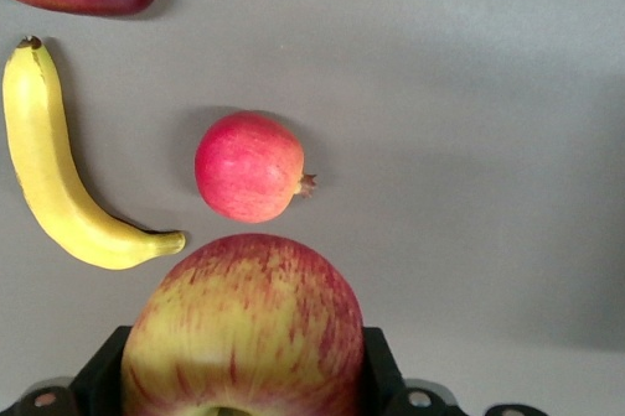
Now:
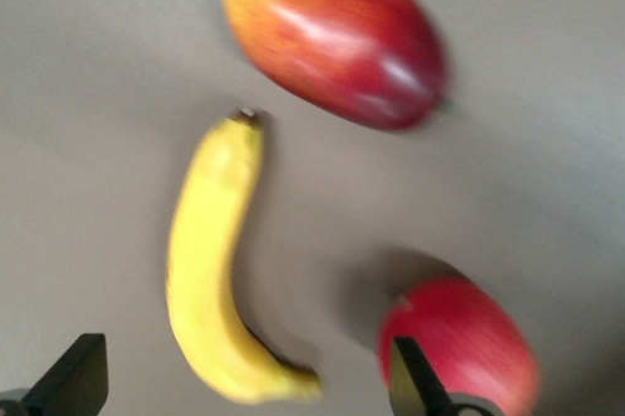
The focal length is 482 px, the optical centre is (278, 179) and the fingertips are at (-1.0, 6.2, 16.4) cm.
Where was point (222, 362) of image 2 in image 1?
[95, 243]
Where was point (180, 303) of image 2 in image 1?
[40, 207]
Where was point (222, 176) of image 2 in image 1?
[27, 92]
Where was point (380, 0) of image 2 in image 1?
out of view
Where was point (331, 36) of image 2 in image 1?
out of view
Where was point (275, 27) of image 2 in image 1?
out of view
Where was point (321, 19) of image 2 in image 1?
out of view
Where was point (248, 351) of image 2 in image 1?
[114, 230]
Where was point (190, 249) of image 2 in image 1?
[27, 159]
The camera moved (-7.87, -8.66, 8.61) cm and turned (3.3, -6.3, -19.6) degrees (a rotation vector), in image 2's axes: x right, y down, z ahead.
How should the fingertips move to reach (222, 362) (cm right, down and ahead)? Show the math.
Same point in image 1: (95, 243)
Lens distortion: small
Without the rotation = (95, 243) rotated by (-3.3, 6.3, 19.6) degrees = (137, 214)
Parallax in y = 214 − 362 = -148 px
Pixels from centre = 214 − 179 = 35 px
Depth = (focal length × move down − pixels from centre × move ahead) ÷ parallax = (482 × (-8.66) − 35 × 8.61) ÷ (-148) = (-4174.12 − 301.35) ÷ (-148) = -4475.47 ÷ (-148) = 30.2 cm
Right of the camera = (x − centre x) × depth ÷ focal length = (222 − 278) × 30.2 ÷ 482 = -3.5 cm
Down from the camera = (y − centre y) × depth ÷ focal length = (362 − 179) × 30.2 ÷ 482 = 11.5 cm
Offset = (right, down, depth) − fingertips = (-3.5, 11.5, 30.2) − (-1.0, 6.2, 16.4) = (-2.5, 5.3, 13.8) cm
If I closed now, would that point be between the fingertips? no
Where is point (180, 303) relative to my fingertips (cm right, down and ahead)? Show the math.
Same point in image 1: (40, 207)
Lens distortion: small
Without the rotation = (40, 207) rotated by (-3.3, 6.3, 19.6) degrees = (101, 163)
Parallax in y = 163 − 303 = -140 px
Pixels from centre = 163 − 179 = -16 px
Depth = (focal length × move down − pixels from centre × move ahead) ÷ parallax = (482 × (-8.66) − (-16) × 8.61) ÷ (-140) = (-4174.12 − (-137.76)) ÷ (-140) = -4036.36 ÷ (-140) = 28.8 cm
Right of the camera = (x − centre x) × depth ÷ focal length = (180 − 278) × 28.8 ÷ 482 = -5.9 cm
Down from the camera = (y − centre y) × depth ÷ focal length = (303 − 179) × 28.8 ÷ 482 = 7.4 cm
Offset = (right, down, depth) − fingertips = (-5.9, 7.4, 28.8) − (-1.0, 6.2, 16.4) = (-4.9, 1.2, 12.4) cm
If I closed now, would that point be between the fingertips? no
